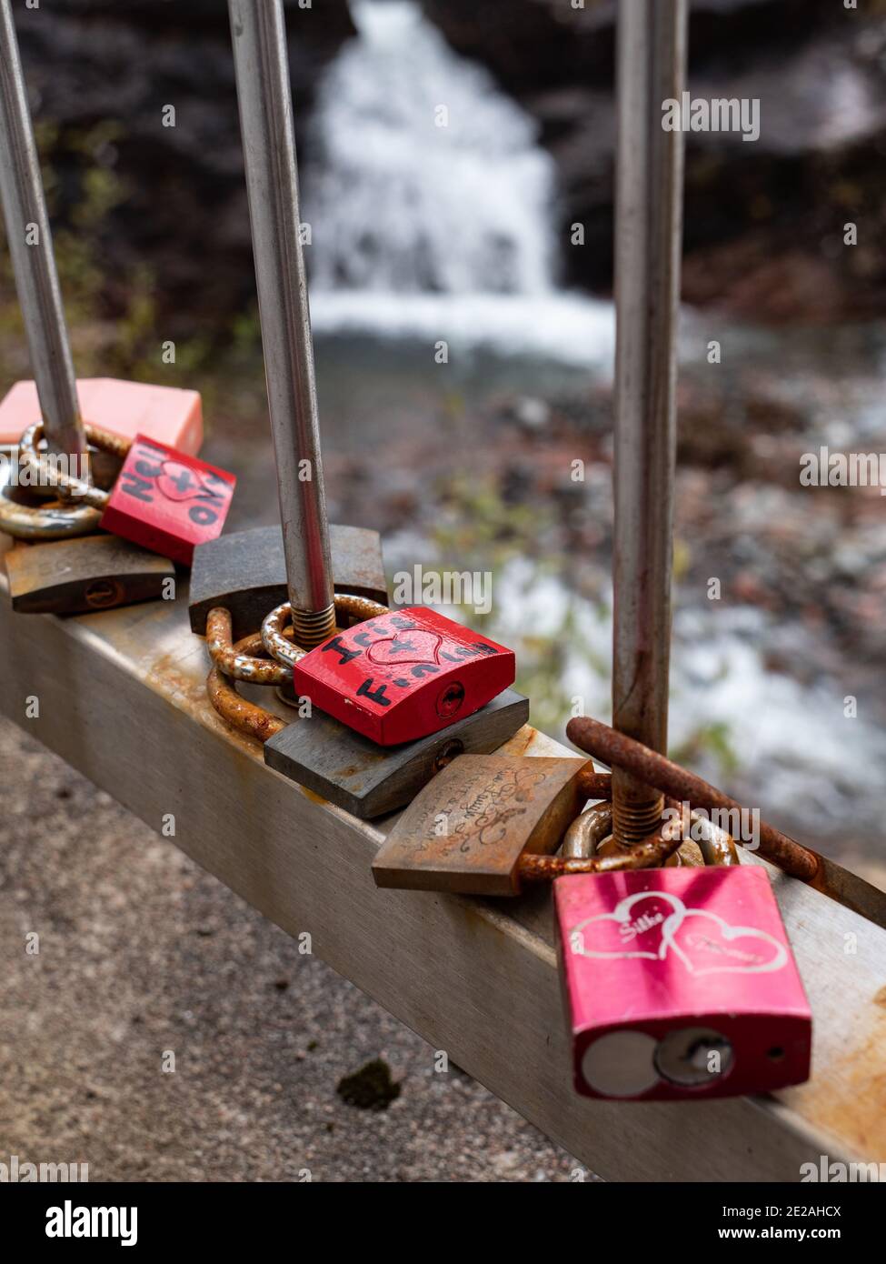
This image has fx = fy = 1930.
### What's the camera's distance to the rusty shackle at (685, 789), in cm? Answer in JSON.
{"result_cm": 33.7}

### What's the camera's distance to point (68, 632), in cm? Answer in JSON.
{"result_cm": 45.0}

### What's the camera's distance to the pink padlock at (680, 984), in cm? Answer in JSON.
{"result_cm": 32.0}

